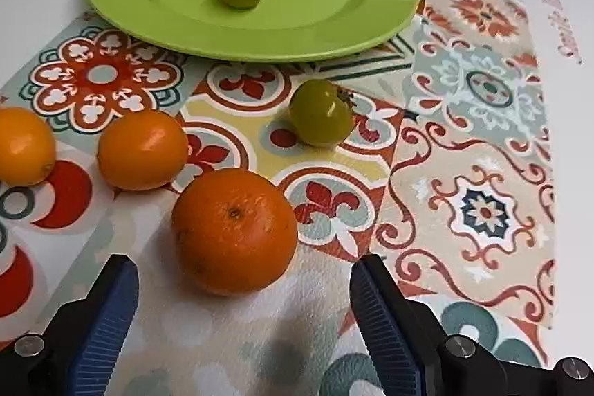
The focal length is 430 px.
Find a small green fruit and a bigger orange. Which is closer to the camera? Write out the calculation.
Small green fruit: at (321, 112), depth ~ 17.3 cm
Bigger orange: at (235, 230), depth ~ 12.5 cm
Compare the depths: 12.5 < 17.3
Answer: bigger orange
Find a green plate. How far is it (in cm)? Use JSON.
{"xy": [342, 3], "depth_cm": 25.4}
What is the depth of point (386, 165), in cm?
18.5
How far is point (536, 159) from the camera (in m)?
0.19
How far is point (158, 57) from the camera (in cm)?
22.3
